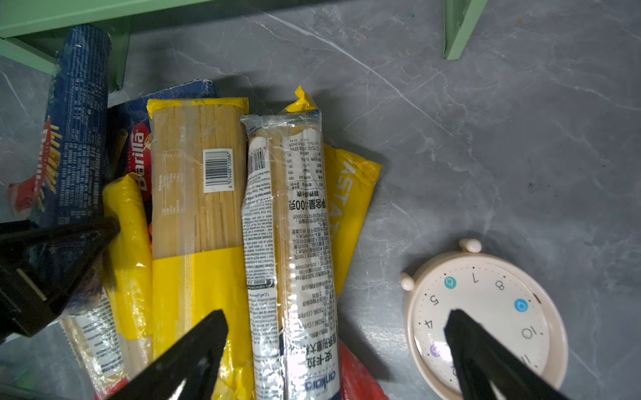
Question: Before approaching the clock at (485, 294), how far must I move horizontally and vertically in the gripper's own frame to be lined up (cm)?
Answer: right: 13.5 / down: 7.8

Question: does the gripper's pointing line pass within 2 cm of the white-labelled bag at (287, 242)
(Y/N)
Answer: N

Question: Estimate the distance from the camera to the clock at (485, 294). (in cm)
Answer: 20.0

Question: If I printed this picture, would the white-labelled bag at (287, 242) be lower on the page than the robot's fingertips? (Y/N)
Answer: N

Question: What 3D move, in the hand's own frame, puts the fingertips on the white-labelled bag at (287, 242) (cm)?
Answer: left: 3.6 / down: 3.0 / forward: 8.7

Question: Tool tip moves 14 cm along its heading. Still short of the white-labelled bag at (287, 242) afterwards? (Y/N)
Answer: N

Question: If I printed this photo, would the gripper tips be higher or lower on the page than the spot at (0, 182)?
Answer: lower

